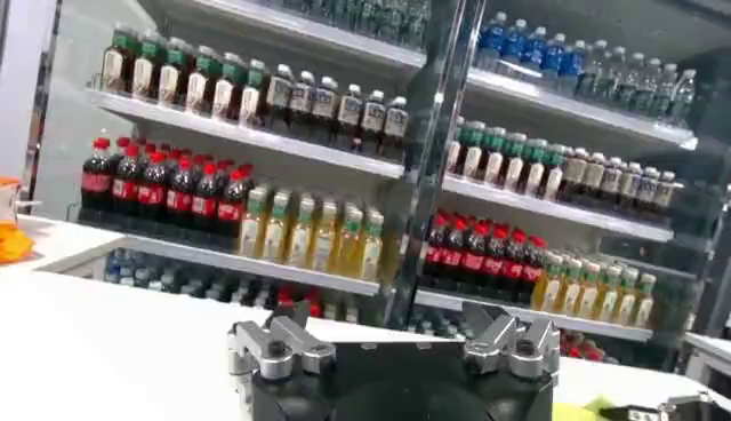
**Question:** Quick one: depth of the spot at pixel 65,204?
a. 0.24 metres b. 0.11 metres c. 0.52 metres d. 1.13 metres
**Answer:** d.

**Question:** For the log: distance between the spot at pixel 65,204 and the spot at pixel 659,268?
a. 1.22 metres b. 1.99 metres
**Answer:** b.

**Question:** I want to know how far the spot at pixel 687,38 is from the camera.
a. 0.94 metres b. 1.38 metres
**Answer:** b.

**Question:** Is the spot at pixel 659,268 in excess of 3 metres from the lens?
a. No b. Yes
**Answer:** a.

